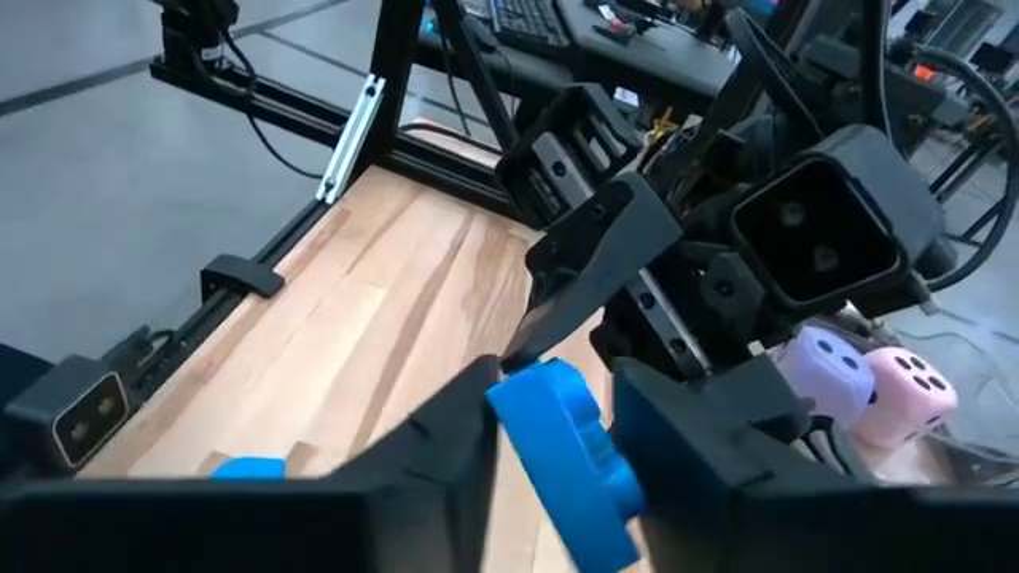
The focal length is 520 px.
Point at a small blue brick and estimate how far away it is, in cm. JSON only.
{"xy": [543, 403], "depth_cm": 8.3}
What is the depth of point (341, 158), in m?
0.559
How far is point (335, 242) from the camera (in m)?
0.511
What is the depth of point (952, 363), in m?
0.587
